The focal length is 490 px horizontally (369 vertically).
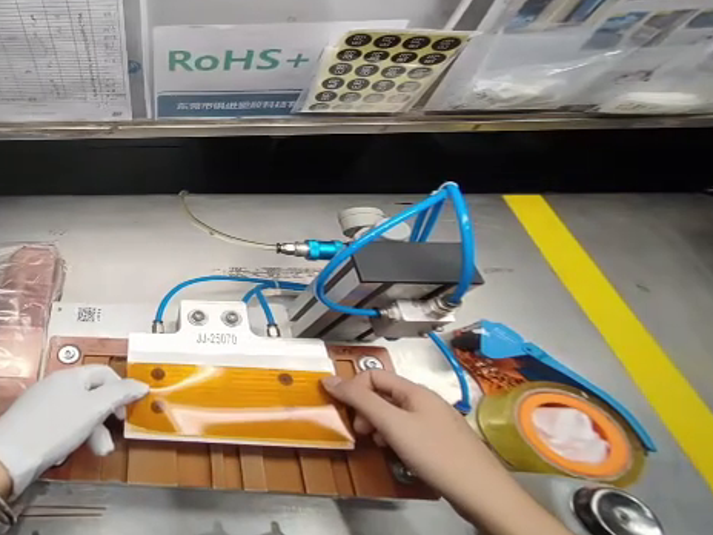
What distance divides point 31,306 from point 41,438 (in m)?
0.225

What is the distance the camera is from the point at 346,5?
0.382 meters

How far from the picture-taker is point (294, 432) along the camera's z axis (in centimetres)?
43.4

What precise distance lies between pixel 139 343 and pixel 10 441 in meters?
0.146

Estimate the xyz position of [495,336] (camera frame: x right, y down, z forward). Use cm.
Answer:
(11.6, 7.8, 62.0)

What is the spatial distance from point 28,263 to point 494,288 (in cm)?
55.0

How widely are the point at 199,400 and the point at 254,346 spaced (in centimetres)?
7.6

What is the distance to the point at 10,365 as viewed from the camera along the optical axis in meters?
0.447

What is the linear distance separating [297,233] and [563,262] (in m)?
0.316

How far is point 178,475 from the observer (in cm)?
42.4

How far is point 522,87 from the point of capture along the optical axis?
0.527 m

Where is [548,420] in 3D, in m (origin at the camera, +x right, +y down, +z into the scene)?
(0.144, 0.166, 0.619)

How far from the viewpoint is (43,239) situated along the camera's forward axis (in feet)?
1.764

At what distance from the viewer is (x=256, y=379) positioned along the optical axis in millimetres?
448

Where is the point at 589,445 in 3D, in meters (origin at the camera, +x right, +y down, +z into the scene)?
(0.169, 0.185, 0.616)

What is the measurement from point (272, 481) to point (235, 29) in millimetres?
480

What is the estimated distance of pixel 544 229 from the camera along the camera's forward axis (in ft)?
2.645

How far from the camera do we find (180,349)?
43.8cm
